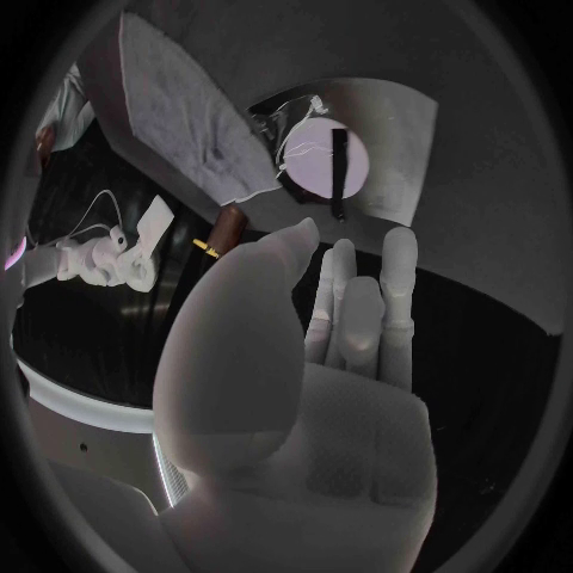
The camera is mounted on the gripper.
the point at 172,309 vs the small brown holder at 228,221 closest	The small brown holder at 228,221
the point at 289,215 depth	30.8 centimeters
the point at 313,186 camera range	17.5 centimeters
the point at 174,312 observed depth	118.3 centimeters
